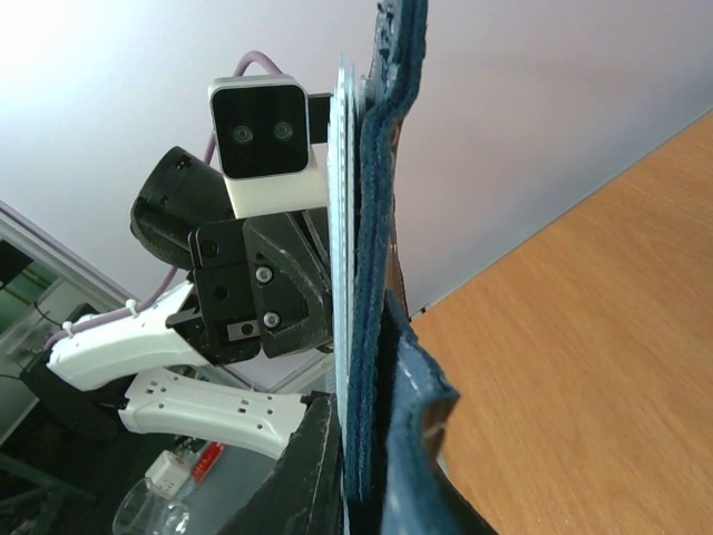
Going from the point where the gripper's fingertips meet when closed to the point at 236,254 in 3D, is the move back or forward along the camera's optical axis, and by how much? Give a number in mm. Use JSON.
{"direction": "forward", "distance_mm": 113}

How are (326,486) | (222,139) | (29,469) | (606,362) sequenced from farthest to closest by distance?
(29,469) → (606,362) → (222,139) → (326,486)

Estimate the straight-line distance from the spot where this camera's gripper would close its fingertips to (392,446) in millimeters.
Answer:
36

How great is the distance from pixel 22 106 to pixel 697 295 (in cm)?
83.0

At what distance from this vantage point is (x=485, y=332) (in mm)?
593

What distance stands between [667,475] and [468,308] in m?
0.325

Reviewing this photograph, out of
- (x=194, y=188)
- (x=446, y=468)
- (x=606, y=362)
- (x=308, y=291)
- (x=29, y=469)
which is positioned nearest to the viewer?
(x=308, y=291)

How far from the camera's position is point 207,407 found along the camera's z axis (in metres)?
0.464

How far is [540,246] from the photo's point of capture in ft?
2.070

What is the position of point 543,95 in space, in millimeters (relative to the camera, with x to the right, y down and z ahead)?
(274, -244, 627)

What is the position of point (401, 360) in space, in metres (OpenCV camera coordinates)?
(0.007, 0.014, 0.065)

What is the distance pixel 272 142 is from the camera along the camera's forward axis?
0.200 m

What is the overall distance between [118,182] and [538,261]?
0.615 metres

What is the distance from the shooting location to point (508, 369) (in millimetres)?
528

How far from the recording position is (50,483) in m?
2.698

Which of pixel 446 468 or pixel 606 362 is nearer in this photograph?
pixel 606 362

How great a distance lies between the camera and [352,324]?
0.224 ft

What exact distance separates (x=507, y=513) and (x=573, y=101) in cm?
55.2

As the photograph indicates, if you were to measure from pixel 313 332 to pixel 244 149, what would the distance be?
0.091m

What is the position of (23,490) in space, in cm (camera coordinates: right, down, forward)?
(-205.3, 141.2, 270.4)

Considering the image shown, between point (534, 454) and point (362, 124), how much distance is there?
1.535 ft

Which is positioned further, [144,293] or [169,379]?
[144,293]

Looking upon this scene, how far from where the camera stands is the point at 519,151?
2.185ft

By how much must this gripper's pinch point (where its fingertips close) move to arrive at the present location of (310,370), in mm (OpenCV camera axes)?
(-80, 162, 715)

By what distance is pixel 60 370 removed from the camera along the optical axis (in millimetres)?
417

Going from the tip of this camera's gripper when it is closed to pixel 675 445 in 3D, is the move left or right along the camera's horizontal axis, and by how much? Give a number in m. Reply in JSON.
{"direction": "right", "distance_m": 0.270}

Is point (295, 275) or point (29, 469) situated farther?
point (29, 469)
